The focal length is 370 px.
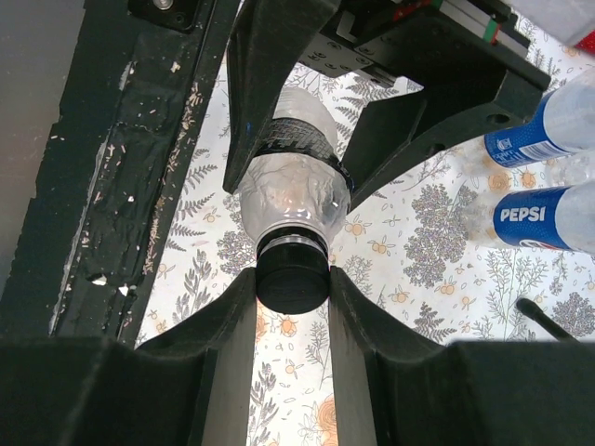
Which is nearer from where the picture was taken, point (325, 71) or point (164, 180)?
point (325, 71)

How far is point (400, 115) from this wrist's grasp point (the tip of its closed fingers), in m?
0.093

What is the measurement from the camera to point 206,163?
0.391 m

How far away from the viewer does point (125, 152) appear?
385mm

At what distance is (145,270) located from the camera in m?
0.391

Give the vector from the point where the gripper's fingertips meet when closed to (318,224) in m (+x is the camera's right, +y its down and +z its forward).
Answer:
(0.010, -0.020, 0.008)

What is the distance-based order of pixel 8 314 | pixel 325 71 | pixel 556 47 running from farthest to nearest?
pixel 556 47 → pixel 8 314 → pixel 325 71

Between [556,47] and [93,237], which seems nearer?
[93,237]

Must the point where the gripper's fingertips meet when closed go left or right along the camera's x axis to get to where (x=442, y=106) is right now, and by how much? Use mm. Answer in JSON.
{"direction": "right", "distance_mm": 61}

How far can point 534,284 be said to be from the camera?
438 millimetres

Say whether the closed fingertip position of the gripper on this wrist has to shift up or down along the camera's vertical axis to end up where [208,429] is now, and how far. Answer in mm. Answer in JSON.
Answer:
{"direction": "down", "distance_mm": 17}

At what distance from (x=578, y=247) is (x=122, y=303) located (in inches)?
16.67

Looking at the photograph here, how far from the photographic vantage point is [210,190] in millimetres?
392

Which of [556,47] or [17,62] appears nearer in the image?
[17,62]

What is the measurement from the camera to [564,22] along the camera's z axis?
440 mm

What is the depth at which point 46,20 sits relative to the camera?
37.2 cm

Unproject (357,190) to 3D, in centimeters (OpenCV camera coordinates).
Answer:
(3.1, -1.9, 19.0)

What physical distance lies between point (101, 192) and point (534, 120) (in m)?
0.412

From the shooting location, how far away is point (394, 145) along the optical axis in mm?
171

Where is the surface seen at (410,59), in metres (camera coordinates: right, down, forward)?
(0.045, -0.067, 0.146)

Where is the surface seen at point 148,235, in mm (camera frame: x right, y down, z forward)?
(-160, 9, 391)

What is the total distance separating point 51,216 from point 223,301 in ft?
1.177

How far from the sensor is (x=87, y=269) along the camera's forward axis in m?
0.381

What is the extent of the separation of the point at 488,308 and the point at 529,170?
173 millimetres

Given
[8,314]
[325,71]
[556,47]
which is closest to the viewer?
[325,71]

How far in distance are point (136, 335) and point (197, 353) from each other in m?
0.373

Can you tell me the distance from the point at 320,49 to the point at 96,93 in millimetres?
309
